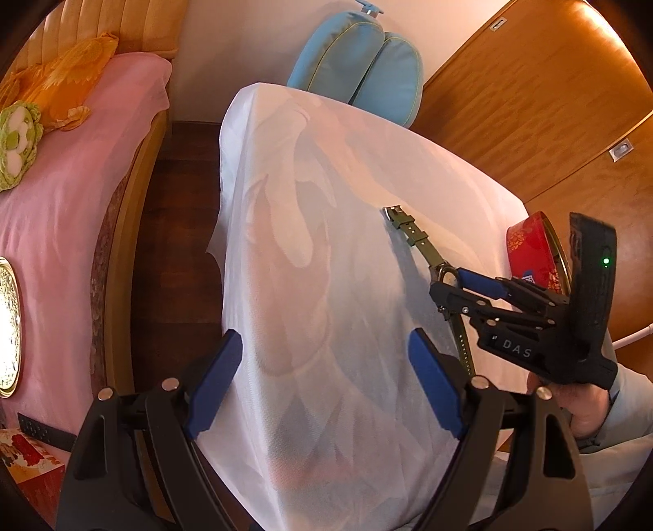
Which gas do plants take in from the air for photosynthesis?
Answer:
Carbon dioxide
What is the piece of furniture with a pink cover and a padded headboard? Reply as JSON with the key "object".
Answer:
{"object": "bed"}
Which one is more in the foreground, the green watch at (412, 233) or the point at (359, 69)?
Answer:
I'd say the green watch.
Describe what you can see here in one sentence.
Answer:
A hand-held black gripper holds a strapped object above a table draped in pale shiny cloth, with a pink-covered bed on the left and wooden cabinet doors on the right.
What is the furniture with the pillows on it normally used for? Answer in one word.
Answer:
Sleeping
